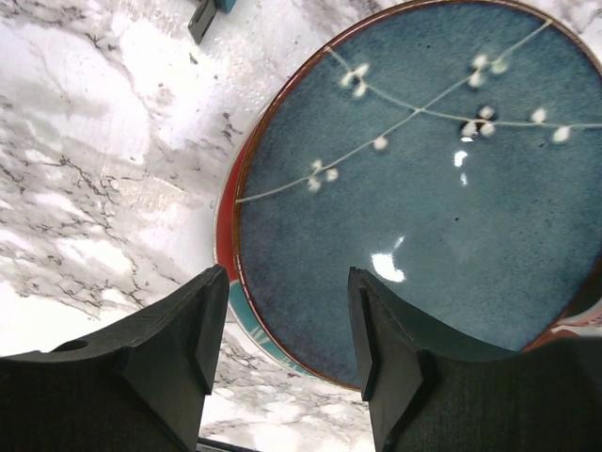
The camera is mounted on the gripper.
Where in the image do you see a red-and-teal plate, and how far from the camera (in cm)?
column 227, row 256, 19 cm
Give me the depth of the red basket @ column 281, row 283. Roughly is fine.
red basket not visible
